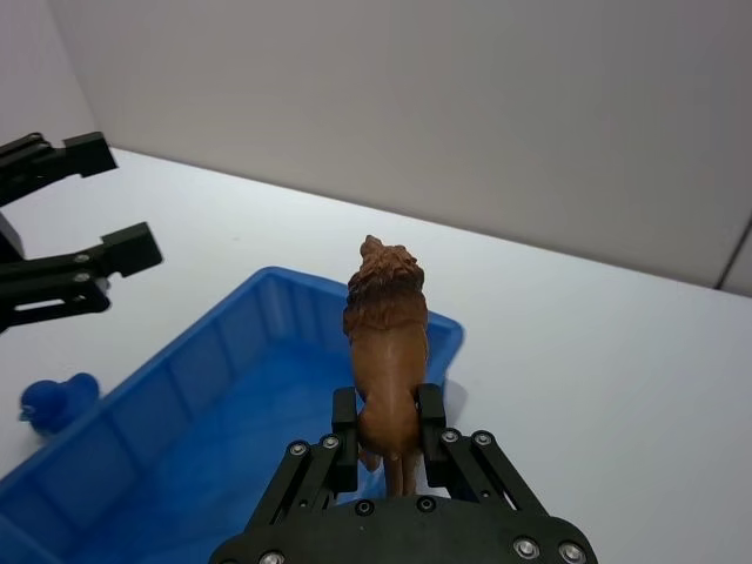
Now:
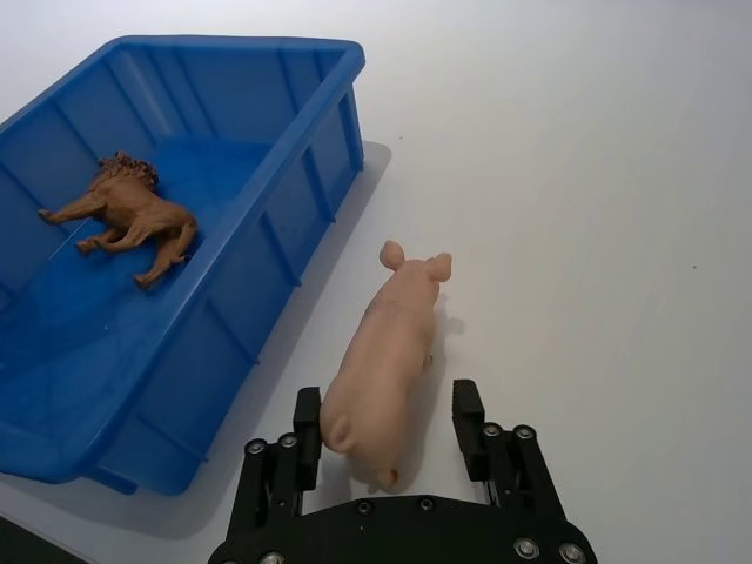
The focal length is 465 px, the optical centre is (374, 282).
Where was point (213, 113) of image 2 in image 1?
[326, 333]
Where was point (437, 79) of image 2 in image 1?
[509, 327]
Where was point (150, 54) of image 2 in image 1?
[290, 287]
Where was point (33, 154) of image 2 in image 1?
[191, 361]
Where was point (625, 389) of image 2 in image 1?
out of view
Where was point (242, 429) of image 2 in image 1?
out of view
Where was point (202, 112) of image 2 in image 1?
[317, 330]
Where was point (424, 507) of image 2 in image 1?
on the gripper
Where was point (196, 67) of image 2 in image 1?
[325, 304]
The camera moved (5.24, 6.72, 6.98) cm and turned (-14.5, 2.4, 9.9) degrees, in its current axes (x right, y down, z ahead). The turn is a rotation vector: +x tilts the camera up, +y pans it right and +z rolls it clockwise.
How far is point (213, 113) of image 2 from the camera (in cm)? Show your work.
Match in image 1: (326, 333)
Lens distortion: small
Without the rotation = (326, 333) rotated by (14.5, -2.4, -9.9) degrees = (305, 224)
Disparity in y = 224 − 113 = 111 px
Pixels from centre = 224 − 282 = -58 px
Depth = (focal length × move down − pixels from centre × move ahead) ÷ disparity = (465 × 6.72 − (-58) × 6.98) ÷ 111 = (3124.8 − (-404.84)) ÷ 111 = 3529.64 ÷ 111 = 31.8 cm
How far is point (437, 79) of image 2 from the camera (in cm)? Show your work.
Match in image 1: (509, 327)
Lens distortion: small
Without the rotation = (509, 327) rotated by (14.5, -2.4, -9.9) degrees = (485, 187)
Disparity in y = 187 − 79 = 108 px
Pixels from centre = 187 − 282 = -95 px
Depth = (focal length × move down − pixels from centre × move ahead) ÷ disparity = (465 × 6.72 − (-95) × 6.98) ÷ 108 = (3124.8 − (-663.1)) ÷ 108 = 3787.9 ÷ 108 = 35.1 cm
